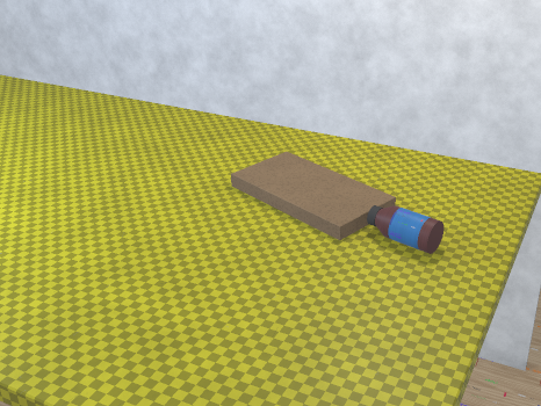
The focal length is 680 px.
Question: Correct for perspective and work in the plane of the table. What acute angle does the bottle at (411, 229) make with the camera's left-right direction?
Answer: 41°

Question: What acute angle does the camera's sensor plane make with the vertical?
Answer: 28°

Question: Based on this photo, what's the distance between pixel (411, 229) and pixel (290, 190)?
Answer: 225 mm

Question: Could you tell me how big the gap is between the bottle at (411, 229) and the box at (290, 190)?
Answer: 9 mm

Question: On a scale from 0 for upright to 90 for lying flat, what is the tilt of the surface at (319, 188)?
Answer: 90°

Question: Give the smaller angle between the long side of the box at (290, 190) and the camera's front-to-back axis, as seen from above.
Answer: 41°

